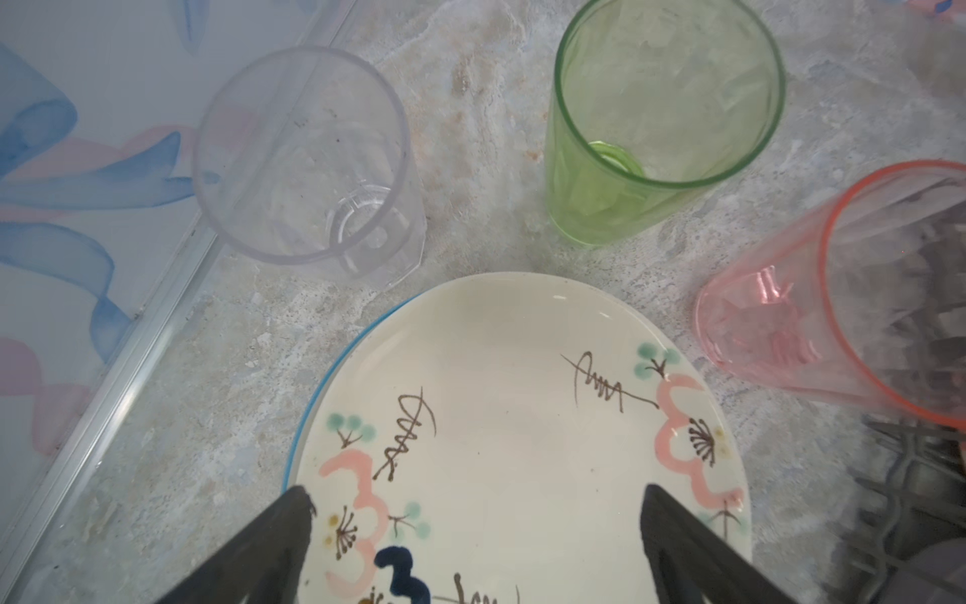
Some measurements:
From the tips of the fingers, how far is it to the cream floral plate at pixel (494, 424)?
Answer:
About 0.074 meters.
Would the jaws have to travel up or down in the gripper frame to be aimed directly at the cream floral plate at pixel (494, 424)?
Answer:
Down.
